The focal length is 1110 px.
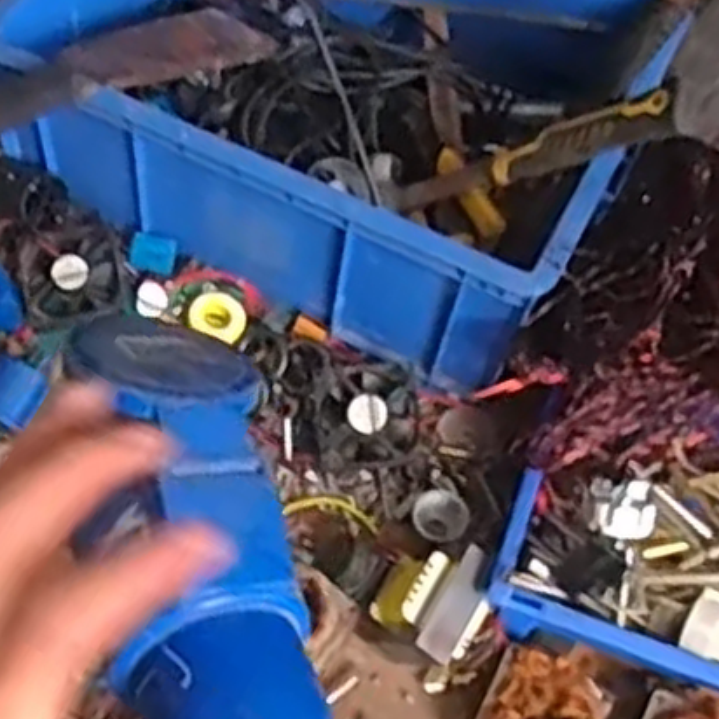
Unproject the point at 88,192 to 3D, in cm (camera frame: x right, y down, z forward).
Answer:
(-23.3, -14.1, 95.1)

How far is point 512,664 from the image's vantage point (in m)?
0.795

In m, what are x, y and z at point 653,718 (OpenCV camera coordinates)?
(0.204, 0.252, 0.788)

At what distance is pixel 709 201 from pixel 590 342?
5.30 inches

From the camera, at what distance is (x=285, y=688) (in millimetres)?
320

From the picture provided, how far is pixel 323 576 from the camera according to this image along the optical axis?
823mm

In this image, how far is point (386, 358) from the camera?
905mm

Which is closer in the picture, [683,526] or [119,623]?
[119,623]

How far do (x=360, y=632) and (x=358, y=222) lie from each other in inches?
11.93

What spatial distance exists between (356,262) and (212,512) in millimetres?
563

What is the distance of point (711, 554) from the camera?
2.643 feet

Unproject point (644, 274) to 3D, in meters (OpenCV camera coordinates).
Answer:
(0.191, -0.055, 0.793)

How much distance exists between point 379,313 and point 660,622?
311mm

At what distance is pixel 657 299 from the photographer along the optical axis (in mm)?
791

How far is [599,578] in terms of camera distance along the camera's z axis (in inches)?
29.95

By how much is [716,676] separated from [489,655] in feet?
0.499

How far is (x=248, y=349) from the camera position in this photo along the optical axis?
0.932 m

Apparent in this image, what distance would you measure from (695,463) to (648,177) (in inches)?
8.38

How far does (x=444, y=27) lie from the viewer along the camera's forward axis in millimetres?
1068
